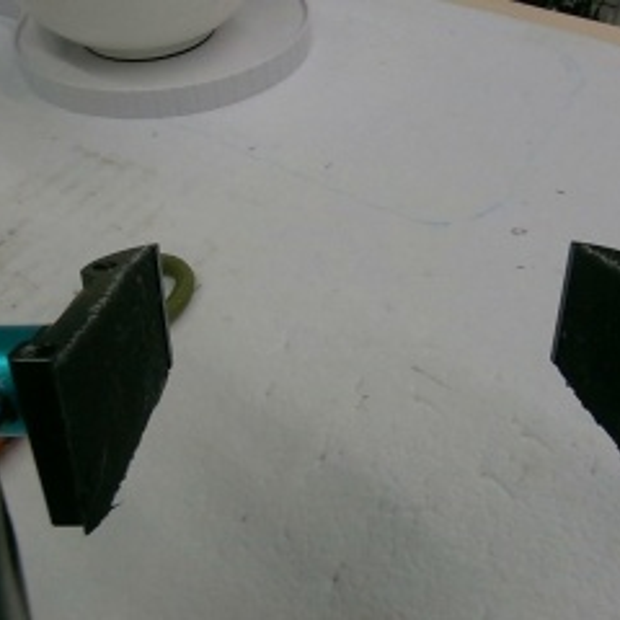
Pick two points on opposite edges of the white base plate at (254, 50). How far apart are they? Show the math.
Actual span ~ 14.8 cm
Edges: (26, 73), (307, 51)
Span in pixels = sqrt((307 - 26)**2 + (73 - 51)**2) = 282 px
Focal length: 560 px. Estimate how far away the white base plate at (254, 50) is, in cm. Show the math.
Depth = focal length * actual span / span in pixels = 560 * 14.8 / 282 = 29.4 cm
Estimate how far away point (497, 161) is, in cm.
25.3
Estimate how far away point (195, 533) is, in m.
0.15
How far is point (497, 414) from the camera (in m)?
0.17
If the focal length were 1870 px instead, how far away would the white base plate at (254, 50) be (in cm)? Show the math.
Depth = focal length * actual span / span in pixels = 1870 * 14.8 / 282 = 98.1 cm
